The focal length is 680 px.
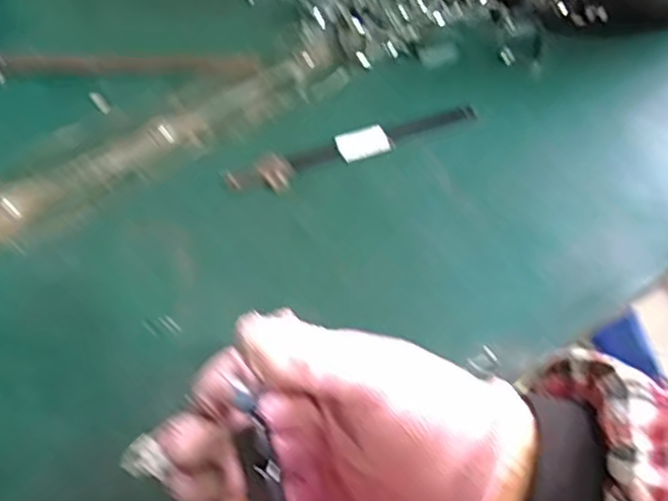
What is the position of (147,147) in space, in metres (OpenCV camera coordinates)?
(-0.125, -0.069, 0.461)

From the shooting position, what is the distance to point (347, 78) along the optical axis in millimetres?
488

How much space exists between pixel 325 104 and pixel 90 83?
6.62 inches

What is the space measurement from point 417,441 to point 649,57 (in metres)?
0.367

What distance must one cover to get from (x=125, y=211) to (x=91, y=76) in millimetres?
123

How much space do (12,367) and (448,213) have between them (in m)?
0.273

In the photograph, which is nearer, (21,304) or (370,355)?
(370,355)

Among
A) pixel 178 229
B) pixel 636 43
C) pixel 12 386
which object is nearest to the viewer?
pixel 12 386

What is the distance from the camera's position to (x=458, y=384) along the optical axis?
29.5 centimetres

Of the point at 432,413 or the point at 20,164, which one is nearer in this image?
the point at 432,413

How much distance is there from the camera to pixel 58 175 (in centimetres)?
45.0

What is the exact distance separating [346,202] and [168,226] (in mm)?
113

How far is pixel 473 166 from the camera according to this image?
445 millimetres

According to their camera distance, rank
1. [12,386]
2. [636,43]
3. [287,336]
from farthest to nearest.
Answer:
[636,43] → [12,386] → [287,336]

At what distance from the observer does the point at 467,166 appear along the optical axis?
445 millimetres

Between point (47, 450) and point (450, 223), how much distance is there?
266mm

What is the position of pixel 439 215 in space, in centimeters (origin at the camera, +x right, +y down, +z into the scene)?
(6.8, -2.3, 43.5)

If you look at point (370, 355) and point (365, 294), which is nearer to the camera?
point (370, 355)

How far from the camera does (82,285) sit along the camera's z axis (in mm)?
413

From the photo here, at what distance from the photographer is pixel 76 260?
42.1 cm

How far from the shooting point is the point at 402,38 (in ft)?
1.648

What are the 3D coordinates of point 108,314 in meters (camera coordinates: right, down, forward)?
(-0.132, 0.038, 0.402)

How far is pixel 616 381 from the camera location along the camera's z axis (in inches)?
11.65
